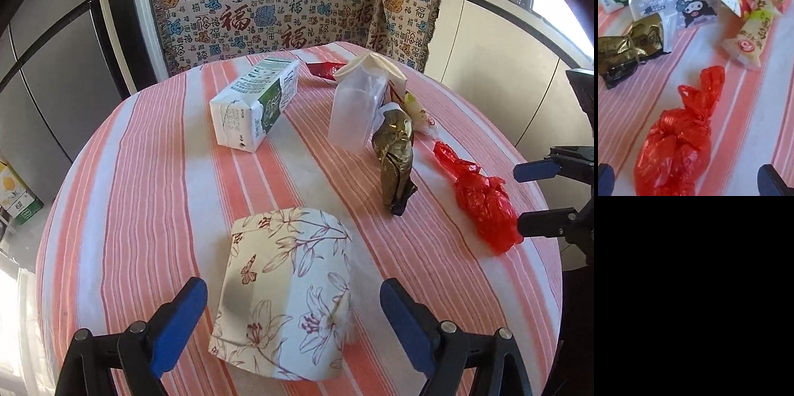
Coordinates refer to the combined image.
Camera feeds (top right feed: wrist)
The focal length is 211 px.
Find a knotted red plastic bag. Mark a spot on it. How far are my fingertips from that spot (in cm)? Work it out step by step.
Where the fingertips would meet: pixel (685, 167), depth ≈ 12.9 cm
Knotted red plastic bag: pixel (676, 157), depth ≈ 12.8 cm
Forward = object depth - fingertip depth = 12.8 - 12.9 = -0.1 cm
Right of the fingertips ≈ -0.6 cm
Down from the fingertips ≈ -0.7 cm
Total distance = √(forward² + right² + down²) = √((-0.1)² + (-0.6)² + (-0.7)²) = 0.9 cm
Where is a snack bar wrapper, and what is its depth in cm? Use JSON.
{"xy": [750, 34], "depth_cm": 17.3}
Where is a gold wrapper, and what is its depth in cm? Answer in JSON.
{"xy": [628, 48], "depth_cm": 17.2}
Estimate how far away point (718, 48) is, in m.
0.20
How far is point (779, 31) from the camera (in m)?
0.20
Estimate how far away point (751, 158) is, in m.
0.15
